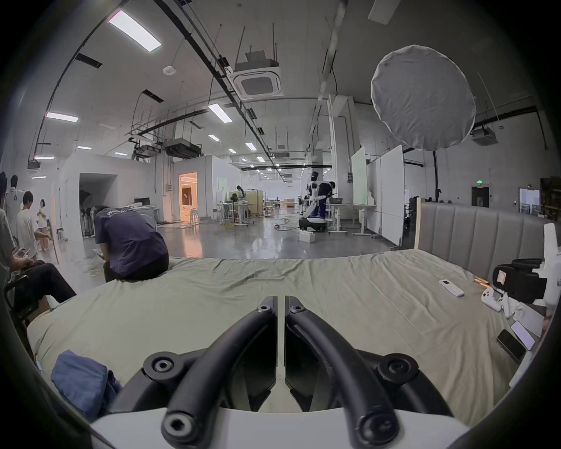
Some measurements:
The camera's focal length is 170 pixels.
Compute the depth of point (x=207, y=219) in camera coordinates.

6.65 m

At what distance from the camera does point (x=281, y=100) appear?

5.31 m

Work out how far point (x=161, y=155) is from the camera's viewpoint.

5.74 m

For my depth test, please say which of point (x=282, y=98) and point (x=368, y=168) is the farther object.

Point (x=282, y=98)

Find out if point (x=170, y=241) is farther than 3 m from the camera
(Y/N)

Y

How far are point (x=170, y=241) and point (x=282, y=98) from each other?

6.26 m

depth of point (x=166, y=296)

0.54 m

